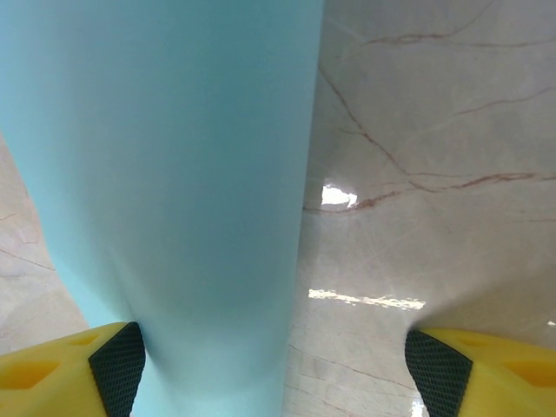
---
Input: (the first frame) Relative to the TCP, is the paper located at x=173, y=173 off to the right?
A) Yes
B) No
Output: B) No
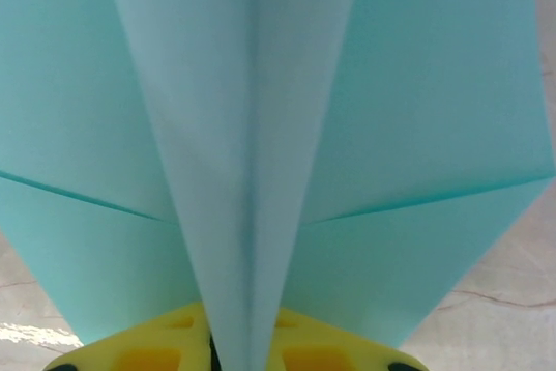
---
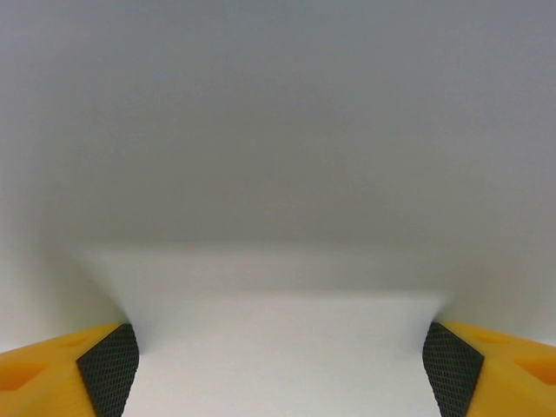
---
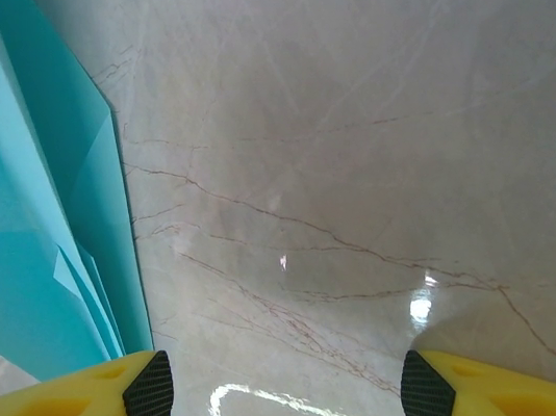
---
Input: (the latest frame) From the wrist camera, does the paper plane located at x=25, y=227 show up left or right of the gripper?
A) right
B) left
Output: B) left
